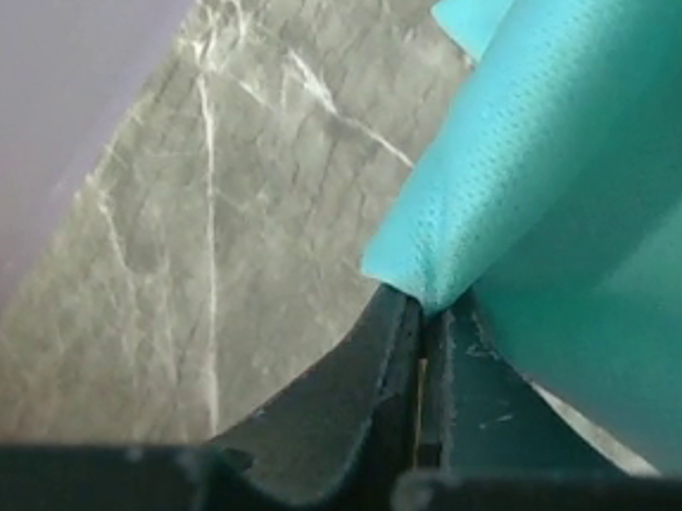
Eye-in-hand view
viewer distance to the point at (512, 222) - 0.129 m
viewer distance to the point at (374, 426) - 0.087 m
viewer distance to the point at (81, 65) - 0.353 m
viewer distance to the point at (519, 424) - 0.087 m
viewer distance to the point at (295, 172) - 0.302 m
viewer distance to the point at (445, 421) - 0.087 m
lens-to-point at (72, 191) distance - 0.390 m
